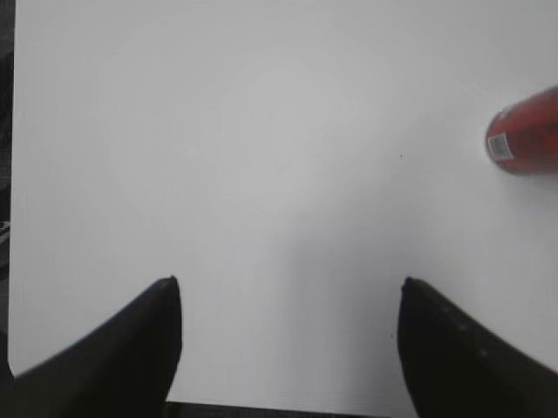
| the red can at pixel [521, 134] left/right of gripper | right |
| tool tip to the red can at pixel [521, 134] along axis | 0.17 m |
